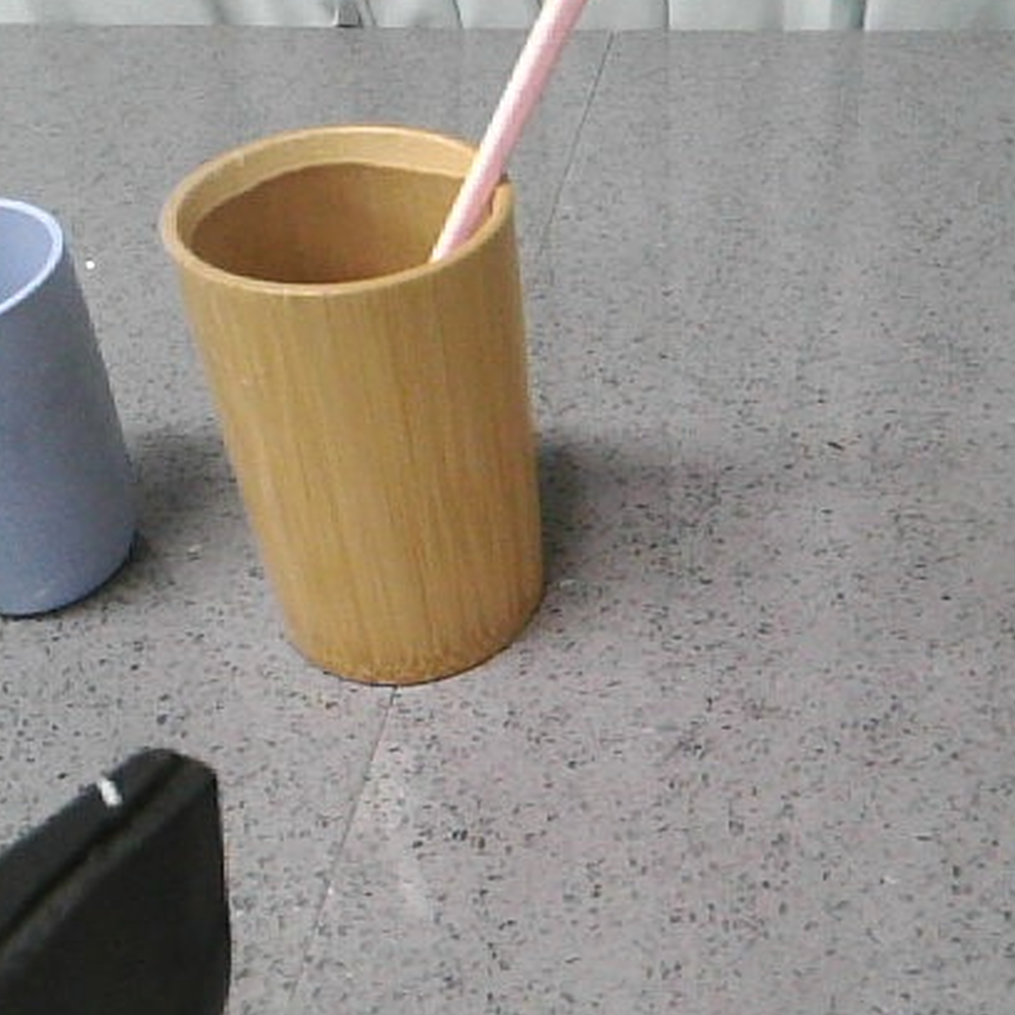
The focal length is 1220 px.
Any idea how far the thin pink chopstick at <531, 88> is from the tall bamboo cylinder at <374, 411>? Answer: 83 mm
